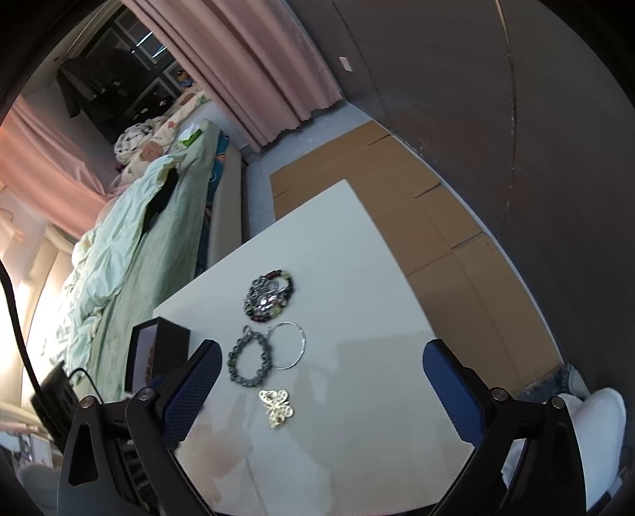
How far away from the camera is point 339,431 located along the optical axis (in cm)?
17.7

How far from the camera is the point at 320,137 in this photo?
1299 millimetres

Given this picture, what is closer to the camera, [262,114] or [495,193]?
[495,193]

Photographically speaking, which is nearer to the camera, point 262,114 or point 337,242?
point 337,242

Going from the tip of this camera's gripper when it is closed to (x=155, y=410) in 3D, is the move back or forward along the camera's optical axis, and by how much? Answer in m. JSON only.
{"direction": "back", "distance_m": 0.071}

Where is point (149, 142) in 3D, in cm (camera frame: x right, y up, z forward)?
(-125.5, 96.0, 127.4)

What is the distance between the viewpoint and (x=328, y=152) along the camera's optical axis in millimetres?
1175

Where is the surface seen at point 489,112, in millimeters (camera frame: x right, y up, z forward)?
(342, 326, 324)

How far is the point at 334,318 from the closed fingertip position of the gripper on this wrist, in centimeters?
10.2

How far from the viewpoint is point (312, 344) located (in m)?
0.229

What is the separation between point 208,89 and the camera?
1.029m

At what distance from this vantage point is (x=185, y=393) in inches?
2.80

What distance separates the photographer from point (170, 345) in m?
0.286

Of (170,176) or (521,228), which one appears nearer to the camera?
(521,228)

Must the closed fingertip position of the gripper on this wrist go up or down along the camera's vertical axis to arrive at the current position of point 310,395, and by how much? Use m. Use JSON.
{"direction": "down", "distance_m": 0.075}

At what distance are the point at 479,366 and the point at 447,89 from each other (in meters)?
0.684

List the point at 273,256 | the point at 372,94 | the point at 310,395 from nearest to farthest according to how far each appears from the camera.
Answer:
the point at 310,395, the point at 273,256, the point at 372,94

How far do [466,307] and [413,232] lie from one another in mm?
295

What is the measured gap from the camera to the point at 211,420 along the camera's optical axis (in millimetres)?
237

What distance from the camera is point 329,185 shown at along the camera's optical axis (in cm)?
103.3

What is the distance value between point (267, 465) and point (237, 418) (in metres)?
0.065

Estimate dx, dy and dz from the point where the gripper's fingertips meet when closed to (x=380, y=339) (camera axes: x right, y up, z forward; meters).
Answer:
(0.049, -0.019, 0.070)

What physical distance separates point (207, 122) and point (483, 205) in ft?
4.872

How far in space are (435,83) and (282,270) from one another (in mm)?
602

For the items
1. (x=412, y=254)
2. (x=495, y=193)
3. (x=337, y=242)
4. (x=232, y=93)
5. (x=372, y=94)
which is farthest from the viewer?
(x=232, y=93)

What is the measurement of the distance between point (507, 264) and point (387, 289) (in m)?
0.573

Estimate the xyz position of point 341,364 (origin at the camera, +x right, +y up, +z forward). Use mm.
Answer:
(18, -81, 206)
